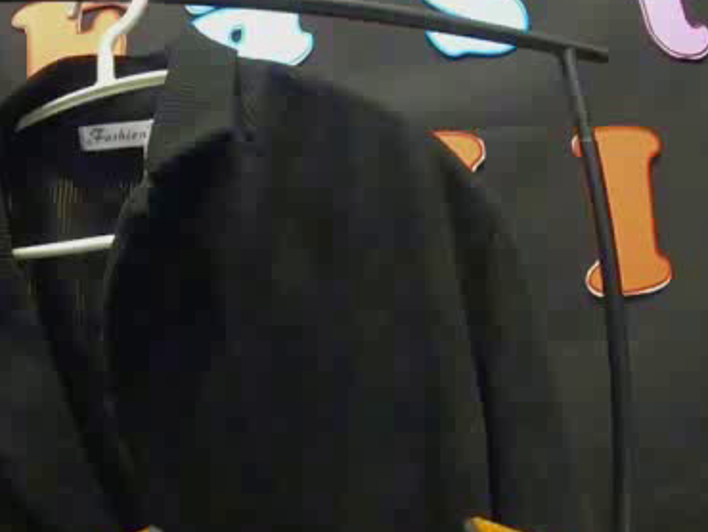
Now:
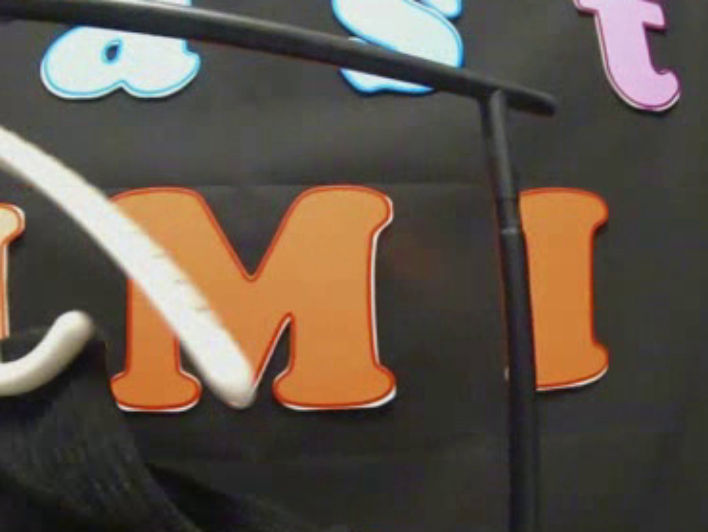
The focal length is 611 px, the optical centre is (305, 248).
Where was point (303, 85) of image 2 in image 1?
[400, 55]
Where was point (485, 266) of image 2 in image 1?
[572, 193]
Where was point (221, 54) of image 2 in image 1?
[329, 29]
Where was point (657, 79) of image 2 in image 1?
[692, 32]
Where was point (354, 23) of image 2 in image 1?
[436, 1]
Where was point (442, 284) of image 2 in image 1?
[534, 208]
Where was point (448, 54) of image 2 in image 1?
[517, 21]
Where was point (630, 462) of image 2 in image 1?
[698, 355]
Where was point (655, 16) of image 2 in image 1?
out of view
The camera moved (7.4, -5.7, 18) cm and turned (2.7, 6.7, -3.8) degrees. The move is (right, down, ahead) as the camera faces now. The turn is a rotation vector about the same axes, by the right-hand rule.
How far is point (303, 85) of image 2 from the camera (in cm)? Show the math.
In image 1: (400, 55)
Lens distortion: too large to triangulate
Depth ≈ 83.3 cm
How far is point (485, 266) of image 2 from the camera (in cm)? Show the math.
In image 1: (572, 193)
Lens distortion: too large to triangulate
Depth ≈ 74.9 cm
